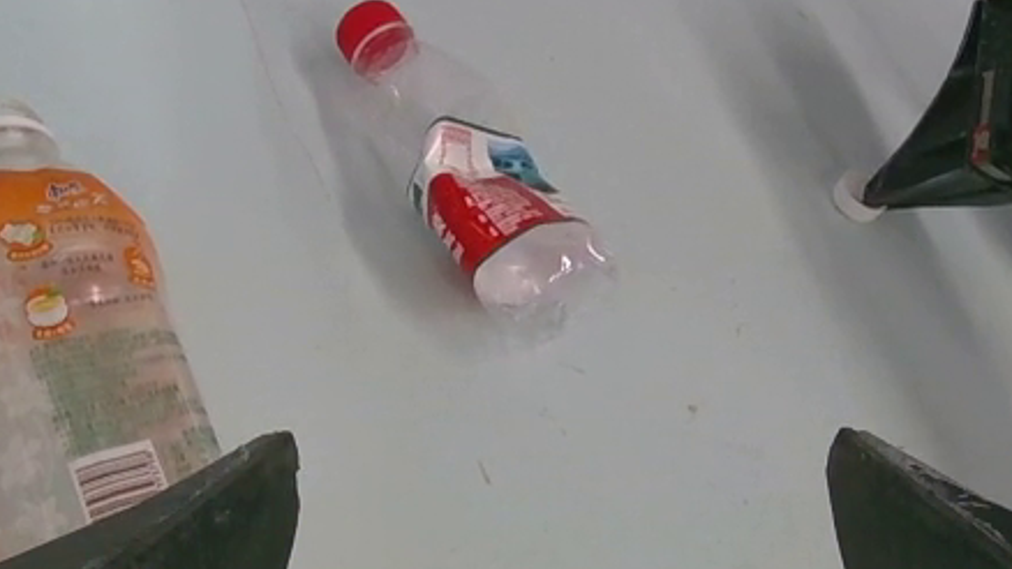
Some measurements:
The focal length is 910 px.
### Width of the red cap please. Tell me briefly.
Probably around 0.032 meters.

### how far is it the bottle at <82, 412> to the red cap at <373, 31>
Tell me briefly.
I get 0.226 meters.

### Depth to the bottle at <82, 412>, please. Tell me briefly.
I'd say 0.251 meters.

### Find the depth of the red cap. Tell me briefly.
It's roughly 0.403 meters from the lens.

